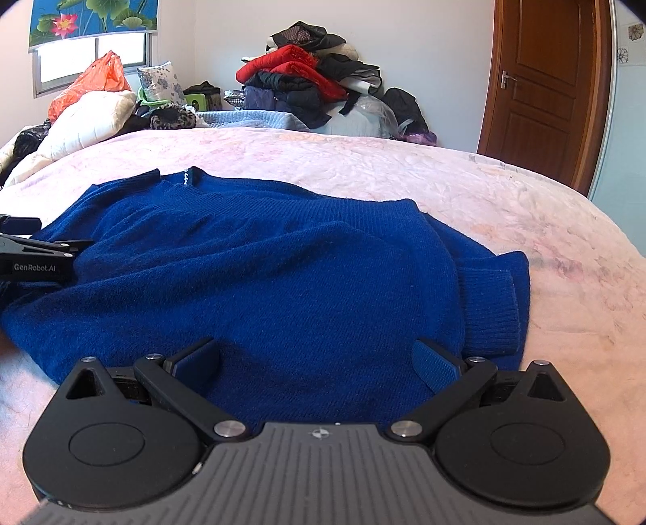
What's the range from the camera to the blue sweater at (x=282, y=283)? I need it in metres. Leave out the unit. 0.174
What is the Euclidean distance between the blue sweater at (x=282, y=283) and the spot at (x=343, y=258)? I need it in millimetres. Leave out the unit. 43
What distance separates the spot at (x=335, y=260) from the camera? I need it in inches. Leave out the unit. 7.4
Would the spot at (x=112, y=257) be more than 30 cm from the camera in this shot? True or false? False
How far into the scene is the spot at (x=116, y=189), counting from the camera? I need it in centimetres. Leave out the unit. 27.8
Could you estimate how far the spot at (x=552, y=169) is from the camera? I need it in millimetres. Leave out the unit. 1731
